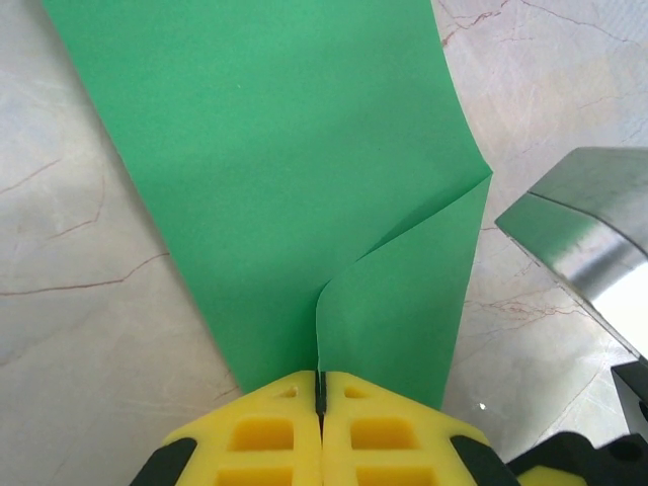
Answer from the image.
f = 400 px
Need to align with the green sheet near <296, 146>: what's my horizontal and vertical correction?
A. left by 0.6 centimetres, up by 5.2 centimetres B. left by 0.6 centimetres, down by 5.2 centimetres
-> A
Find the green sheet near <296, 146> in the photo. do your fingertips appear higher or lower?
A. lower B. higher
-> A
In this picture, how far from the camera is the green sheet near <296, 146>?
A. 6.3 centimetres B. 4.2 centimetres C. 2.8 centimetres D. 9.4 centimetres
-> D
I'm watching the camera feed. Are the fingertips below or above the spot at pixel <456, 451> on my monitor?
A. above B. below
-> A
